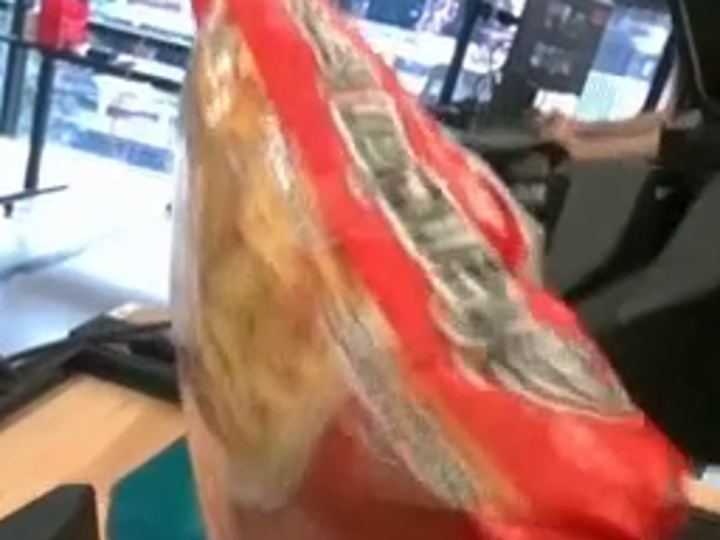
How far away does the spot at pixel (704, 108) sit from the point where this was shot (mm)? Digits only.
221

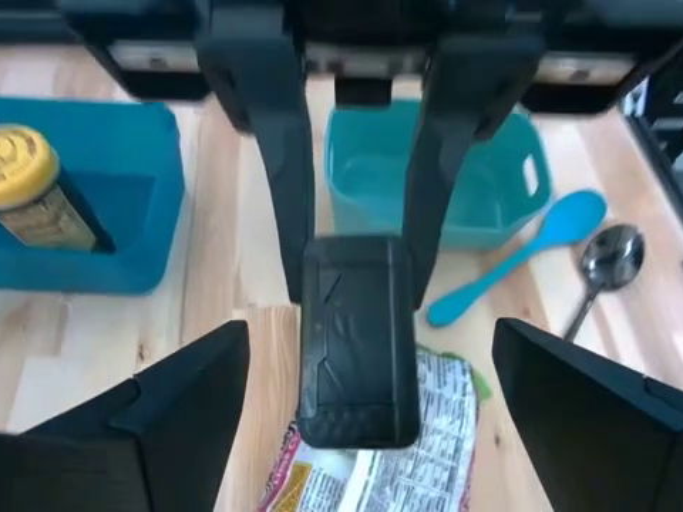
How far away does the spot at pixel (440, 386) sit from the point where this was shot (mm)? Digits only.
261

